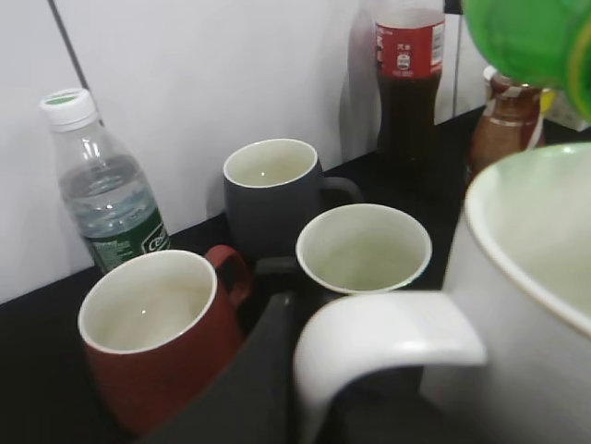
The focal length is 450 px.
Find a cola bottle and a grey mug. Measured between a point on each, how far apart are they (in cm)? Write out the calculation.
Cola bottle: at (405, 74), depth ≈ 39.9 cm
Grey mug: at (272, 191), depth ≈ 33.5 cm
Gap in the image plane ≈ 15.4 cm
Depth gap = 39.9 − 33.5 = 6.4 cm
Straight-line distance = √(gap in the image plane² + depth gap²) = √(15.4² + 6.4²) = 16.7 cm
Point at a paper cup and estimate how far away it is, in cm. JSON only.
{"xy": [365, 245], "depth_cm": 30.7}
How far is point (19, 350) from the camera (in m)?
0.33
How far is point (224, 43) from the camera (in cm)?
36.7
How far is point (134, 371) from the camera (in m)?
0.23
